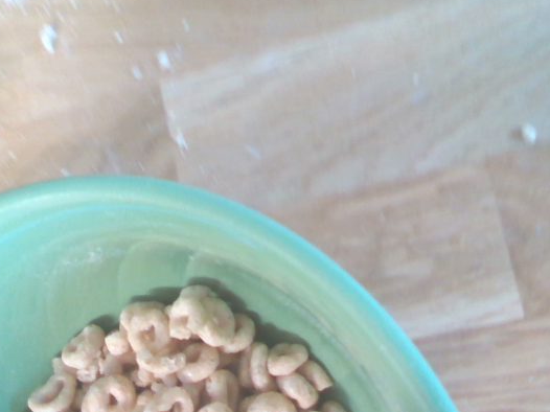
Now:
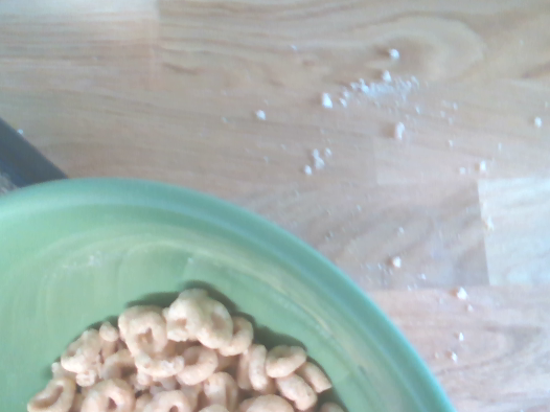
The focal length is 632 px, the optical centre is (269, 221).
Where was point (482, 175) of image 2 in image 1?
[159, 76]
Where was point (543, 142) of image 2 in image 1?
[239, 9]
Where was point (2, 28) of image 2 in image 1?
out of view
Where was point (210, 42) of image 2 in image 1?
out of view
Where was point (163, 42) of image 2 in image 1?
out of view
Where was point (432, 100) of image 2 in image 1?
out of view
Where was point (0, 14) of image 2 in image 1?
out of view
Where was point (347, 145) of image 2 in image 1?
out of view
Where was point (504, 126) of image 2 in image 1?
out of view
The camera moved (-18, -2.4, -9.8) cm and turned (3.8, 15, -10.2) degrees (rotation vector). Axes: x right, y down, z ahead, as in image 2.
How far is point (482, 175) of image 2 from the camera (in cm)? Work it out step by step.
In image 1: (159, 76)
Lens distortion: small
Corrected for the turn = (159, 76) rotated by (-3.8, -15, 10.2) degrees = (7, 76)
Parallax in x = 7 − 482 = -475 px
Pixels from centre = 7 − 269 = -262 px
Depth = (focal length × move right − pixels from centre × move ahead) / parallax = (632 × (-18) − (-262) × (-9.8)) / (-475) = (-11376 − 2567.6) / (-475) = -13943.6 / (-475) = 29.4 cm
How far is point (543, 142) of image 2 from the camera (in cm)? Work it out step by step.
In image 1: (239, 9)
Lens distortion: small
Corrected for the turn = (239, 9) rotated by (-3.8, -15, 10.2) degrees = (106, 30)
Parallax in x = 106 − 543 = -437 px
Pixels from centre = 106 − 269 = -163 px
Depth = (focal length × move right − pixels from centre × move ahead) / parallax = (632 × (-18) − (-163) × (-9.8)) / (-437) = (-11376 − 1597.4) / (-437) = -12973.4 / (-437) = 29.7 cm
